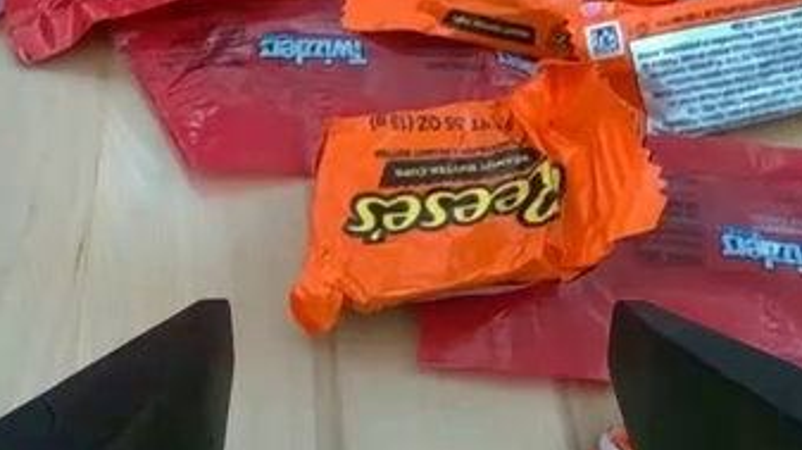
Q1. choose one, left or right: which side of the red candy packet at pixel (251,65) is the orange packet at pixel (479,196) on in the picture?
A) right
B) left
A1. A

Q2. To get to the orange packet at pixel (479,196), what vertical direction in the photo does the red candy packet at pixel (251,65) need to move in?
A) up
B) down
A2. B

